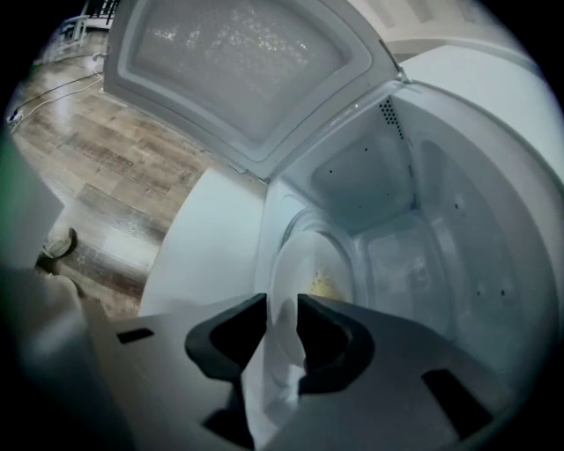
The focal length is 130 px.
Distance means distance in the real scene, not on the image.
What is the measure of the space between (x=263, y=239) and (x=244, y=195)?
0.075 meters

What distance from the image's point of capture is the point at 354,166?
0.589 ft

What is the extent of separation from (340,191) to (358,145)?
8.9 centimetres

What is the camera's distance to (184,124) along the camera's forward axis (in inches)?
5.14

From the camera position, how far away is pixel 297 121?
0.132 meters

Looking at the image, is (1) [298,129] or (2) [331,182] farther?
(2) [331,182]

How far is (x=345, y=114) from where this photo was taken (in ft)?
0.377

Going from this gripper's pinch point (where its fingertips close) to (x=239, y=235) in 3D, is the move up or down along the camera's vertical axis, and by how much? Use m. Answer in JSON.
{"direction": "up", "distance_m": 0.041}

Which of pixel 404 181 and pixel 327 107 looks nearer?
pixel 327 107

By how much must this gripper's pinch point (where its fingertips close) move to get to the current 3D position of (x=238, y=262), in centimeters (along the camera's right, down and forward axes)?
(-4.8, -1.0, 4.8)

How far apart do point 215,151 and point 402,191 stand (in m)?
0.332

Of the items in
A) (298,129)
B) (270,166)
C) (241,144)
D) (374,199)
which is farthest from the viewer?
(374,199)

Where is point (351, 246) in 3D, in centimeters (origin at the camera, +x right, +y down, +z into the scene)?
(15.5, 4.5, 28.3)

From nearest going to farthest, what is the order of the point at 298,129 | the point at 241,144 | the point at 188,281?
the point at 188,281, the point at 298,129, the point at 241,144

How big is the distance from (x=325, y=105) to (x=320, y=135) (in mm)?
36

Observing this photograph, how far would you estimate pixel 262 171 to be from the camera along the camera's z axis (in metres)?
0.198

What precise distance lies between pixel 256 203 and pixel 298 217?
68 millimetres

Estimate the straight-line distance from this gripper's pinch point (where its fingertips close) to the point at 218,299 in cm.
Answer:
7.0

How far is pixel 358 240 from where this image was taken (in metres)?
0.313

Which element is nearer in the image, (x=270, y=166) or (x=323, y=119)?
(x=323, y=119)

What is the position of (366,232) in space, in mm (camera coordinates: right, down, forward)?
(210, 14, 305)

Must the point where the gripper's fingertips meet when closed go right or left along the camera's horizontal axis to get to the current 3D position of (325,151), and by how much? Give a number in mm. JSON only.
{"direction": "right", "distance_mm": 62}

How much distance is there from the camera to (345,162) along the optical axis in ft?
0.577

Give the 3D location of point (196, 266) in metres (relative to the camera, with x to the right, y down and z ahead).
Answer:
(-0.091, 0.042, 0.124)

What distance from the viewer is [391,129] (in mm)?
112

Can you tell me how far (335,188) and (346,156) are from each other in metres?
0.061

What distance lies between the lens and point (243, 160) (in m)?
0.184
